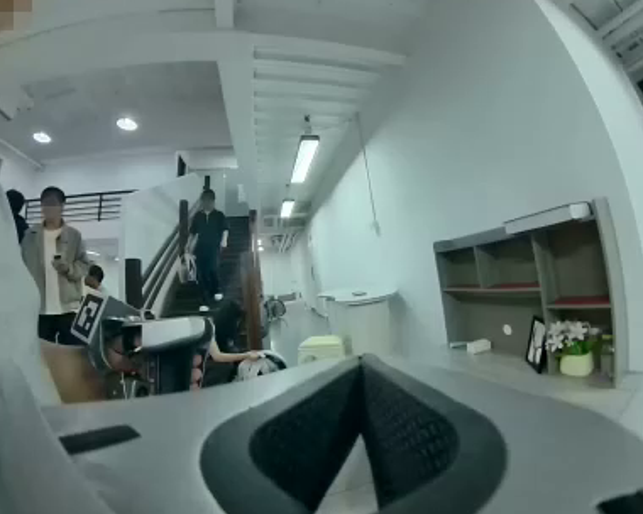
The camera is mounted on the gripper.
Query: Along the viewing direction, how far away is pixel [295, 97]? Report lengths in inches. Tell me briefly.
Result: In this image, the depth of pixel [295, 97] is roughly 79.8 in.
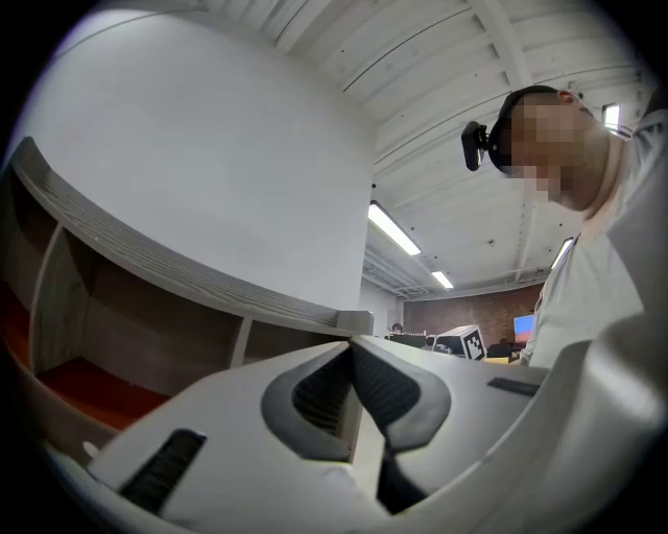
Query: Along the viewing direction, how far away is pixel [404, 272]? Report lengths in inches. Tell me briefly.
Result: In this image, the depth of pixel [404, 272] is roughly 146.3 in.
